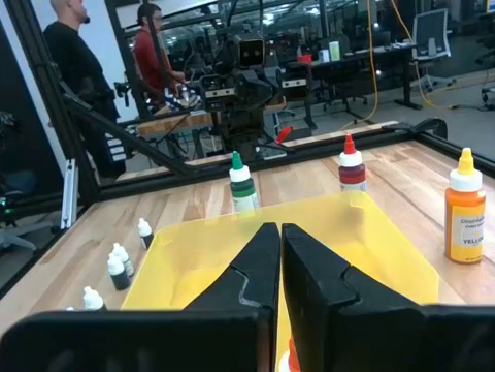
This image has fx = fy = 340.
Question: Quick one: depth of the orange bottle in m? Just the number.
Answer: 0.328

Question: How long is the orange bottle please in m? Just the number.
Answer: 0.120

